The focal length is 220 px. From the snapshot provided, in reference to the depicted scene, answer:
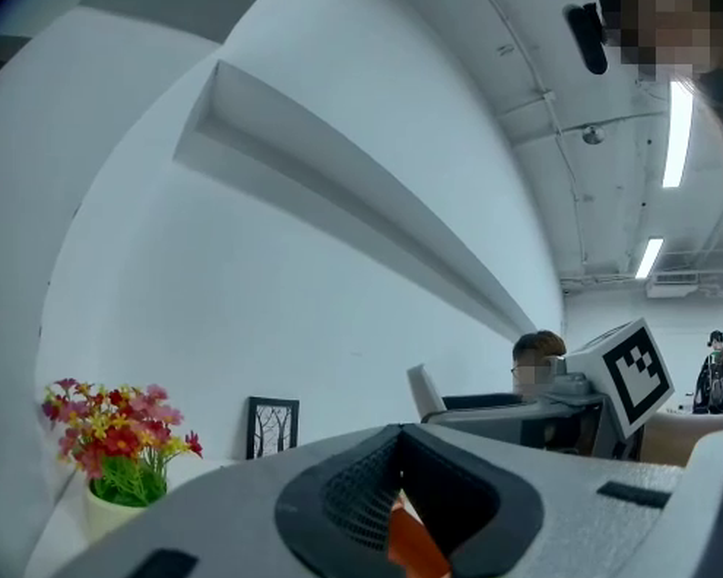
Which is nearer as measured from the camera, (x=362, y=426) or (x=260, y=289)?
(x=260, y=289)

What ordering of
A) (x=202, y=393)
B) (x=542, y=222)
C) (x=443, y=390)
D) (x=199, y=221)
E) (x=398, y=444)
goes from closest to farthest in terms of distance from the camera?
(x=398, y=444)
(x=202, y=393)
(x=199, y=221)
(x=443, y=390)
(x=542, y=222)

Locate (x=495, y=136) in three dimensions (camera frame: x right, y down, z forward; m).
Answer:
(0.972, -1.216, 1.357)

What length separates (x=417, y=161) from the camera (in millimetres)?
613

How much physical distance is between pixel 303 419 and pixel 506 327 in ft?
4.93

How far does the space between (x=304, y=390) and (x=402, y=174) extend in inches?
23.82

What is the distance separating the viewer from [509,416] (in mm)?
102

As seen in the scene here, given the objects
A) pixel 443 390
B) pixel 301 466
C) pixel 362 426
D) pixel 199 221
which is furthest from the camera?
pixel 443 390

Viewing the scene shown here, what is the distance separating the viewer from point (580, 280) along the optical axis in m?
3.07

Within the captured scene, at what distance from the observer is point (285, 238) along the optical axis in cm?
52.6

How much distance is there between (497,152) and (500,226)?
720 millimetres

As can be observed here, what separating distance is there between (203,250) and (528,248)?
6.347 feet

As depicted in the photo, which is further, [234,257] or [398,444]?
[234,257]

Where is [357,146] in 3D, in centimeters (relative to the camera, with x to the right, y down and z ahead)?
(-1.8, -33.0, 47.9)

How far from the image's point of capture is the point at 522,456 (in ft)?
0.18

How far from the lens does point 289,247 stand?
53.1 centimetres

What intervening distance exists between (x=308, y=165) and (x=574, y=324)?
17.224 ft

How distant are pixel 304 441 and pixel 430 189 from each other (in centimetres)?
78.3

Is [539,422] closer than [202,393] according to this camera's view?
Yes

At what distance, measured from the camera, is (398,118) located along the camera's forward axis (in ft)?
1.92

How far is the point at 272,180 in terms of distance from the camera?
1.704ft

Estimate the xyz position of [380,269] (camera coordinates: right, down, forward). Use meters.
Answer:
(0.059, -0.063, 0.698)

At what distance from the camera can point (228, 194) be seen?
45.5 centimetres
